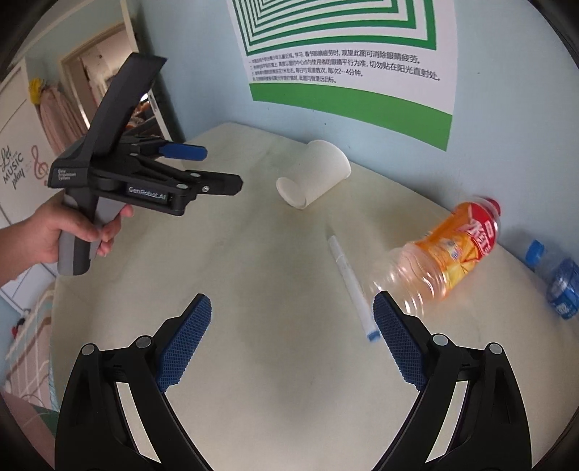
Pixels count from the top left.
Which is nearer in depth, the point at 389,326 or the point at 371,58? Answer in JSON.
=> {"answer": "point at 389,326"}
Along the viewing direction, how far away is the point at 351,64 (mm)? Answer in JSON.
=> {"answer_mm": 245}
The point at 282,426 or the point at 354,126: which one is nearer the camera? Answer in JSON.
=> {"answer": "point at 282,426"}
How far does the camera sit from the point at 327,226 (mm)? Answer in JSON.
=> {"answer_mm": 268}
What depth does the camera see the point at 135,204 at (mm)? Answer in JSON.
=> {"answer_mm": 116}
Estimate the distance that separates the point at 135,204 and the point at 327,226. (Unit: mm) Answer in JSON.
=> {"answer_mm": 210}
